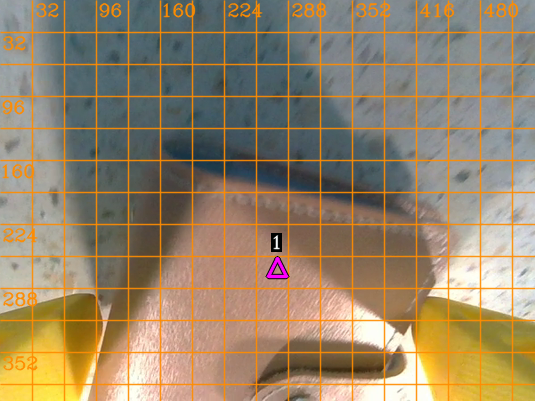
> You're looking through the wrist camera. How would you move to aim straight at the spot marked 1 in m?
0.005 m to the right / 0.025 m up
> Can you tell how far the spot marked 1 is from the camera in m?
roughly 0.072 m
